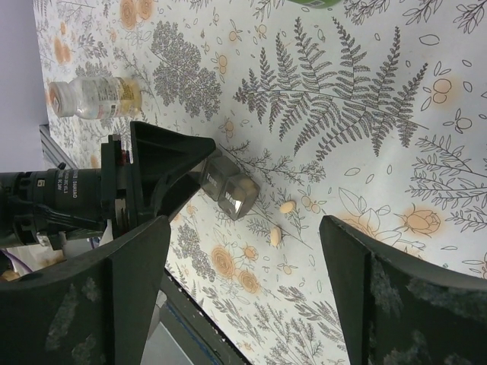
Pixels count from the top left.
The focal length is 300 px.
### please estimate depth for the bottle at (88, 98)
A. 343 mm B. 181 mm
A

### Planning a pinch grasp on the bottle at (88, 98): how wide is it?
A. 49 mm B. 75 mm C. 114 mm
A

